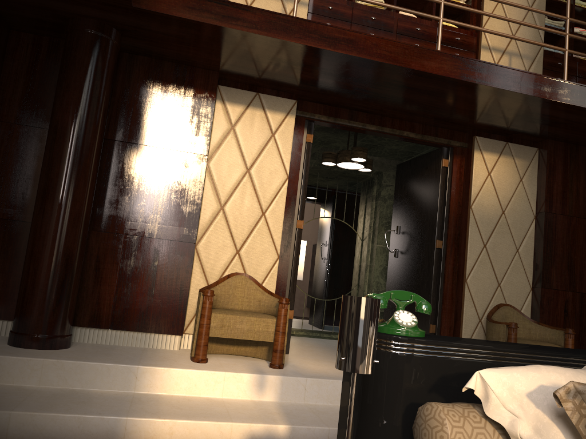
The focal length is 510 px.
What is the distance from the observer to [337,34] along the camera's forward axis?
3.10 m

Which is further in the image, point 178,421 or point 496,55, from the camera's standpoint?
point 496,55

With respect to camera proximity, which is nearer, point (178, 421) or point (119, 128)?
point (178, 421)

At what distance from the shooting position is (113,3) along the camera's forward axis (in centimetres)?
280

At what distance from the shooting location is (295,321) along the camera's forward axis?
5.54 meters

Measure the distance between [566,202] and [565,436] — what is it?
11.4 feet

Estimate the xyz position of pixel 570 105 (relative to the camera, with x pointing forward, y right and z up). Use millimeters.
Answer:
(3464, 1892, 779)

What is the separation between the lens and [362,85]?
352cm

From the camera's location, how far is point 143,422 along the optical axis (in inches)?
85.8

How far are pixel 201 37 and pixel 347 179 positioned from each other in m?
3.09

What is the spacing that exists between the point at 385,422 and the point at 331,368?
1.92 meters

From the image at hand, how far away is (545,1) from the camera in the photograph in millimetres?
4410

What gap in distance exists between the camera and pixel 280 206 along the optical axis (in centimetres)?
366

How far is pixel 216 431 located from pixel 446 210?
2674 millimetres

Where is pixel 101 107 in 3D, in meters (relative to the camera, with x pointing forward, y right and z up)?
(3.04, -1.15, 0.67)

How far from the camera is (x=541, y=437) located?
3.74 ft

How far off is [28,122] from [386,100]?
8.01 feet

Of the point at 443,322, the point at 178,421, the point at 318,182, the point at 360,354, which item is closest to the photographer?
the point at 360,354

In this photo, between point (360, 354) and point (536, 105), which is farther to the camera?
point (536, 105)

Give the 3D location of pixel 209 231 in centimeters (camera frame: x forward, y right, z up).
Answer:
(352, -58, -8)

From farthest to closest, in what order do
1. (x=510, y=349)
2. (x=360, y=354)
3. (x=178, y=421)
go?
(x=178, y=421), (x=510, y=349), (x=360, y=354)

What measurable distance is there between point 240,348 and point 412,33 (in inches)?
111

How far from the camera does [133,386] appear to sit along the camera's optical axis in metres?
2.61
